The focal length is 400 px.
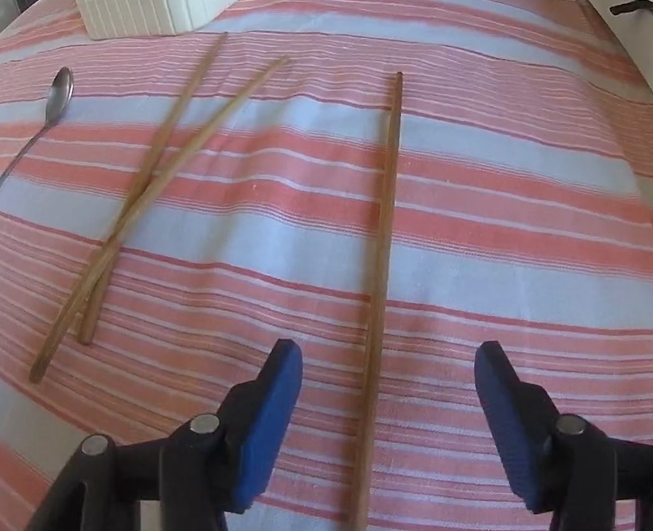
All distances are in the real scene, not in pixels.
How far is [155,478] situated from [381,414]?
8.0 centimetres

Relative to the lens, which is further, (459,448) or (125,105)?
(125,105)

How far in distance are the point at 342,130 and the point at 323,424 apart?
138 mm

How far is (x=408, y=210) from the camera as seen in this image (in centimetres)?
16.6

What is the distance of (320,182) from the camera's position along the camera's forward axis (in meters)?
0.175

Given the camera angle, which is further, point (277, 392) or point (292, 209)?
point (292, 209)

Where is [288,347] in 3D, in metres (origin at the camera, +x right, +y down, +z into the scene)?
(-0.011, 0.023, 0.110)

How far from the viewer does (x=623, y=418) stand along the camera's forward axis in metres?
0.109

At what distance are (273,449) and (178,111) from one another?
0.198 meters

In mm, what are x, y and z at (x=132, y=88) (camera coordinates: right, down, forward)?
(-140, -118, 231)

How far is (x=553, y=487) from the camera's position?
57mm

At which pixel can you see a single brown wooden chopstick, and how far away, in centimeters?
[381,261], 15.5 centimeters

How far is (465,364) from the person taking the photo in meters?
0.132

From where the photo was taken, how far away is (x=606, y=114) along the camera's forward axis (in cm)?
19.1

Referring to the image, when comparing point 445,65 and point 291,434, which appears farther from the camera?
point 445,65

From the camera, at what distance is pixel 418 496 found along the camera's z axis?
0.111 m

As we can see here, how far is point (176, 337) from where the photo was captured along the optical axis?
0.144 m
